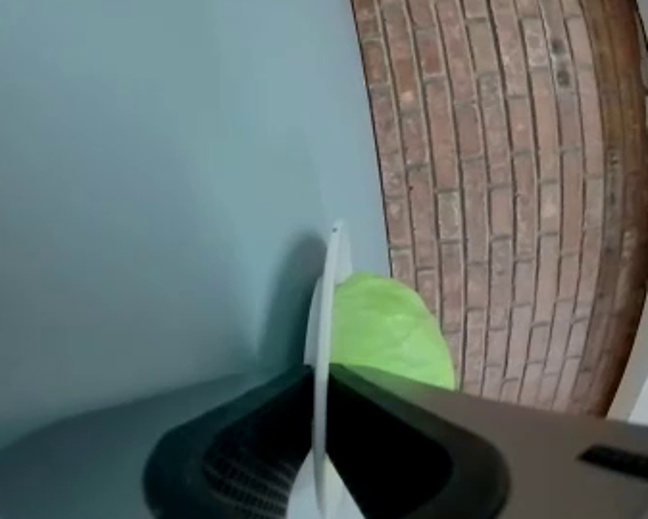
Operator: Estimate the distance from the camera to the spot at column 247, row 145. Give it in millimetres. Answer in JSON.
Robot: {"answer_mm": 121}
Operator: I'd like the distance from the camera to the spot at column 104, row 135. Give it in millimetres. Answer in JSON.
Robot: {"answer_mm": 58}
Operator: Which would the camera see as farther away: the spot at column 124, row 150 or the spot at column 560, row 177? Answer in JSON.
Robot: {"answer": "spot at column 560, row 177"}
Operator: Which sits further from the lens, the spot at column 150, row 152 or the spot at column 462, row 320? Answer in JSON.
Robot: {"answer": "spot at column 462, row 320"}
